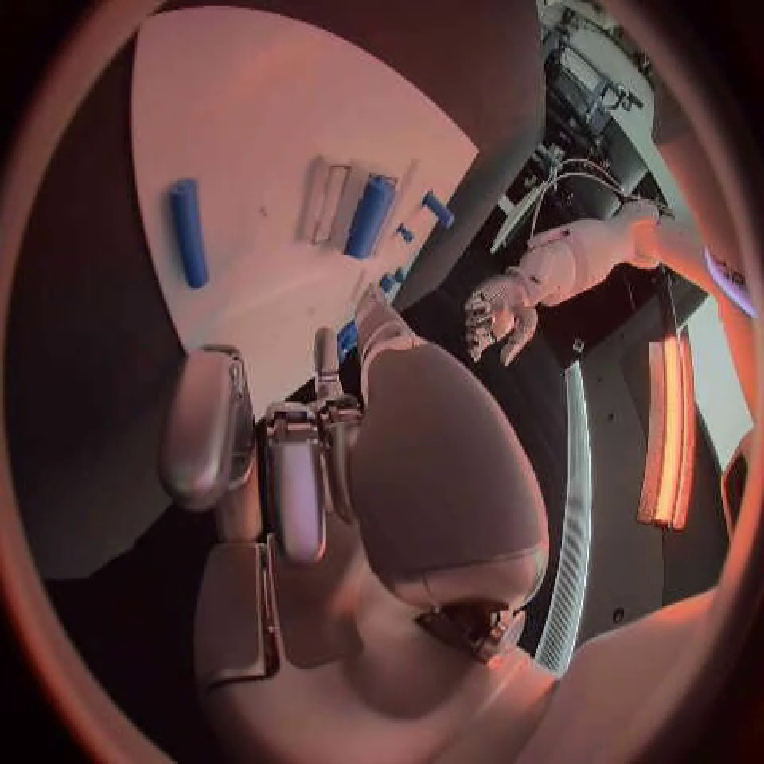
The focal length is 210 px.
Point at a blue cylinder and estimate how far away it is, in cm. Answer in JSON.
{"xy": [374, 202], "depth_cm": 14.9}
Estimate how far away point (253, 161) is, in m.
0.085
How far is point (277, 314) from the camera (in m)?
0.204
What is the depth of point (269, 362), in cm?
25.1
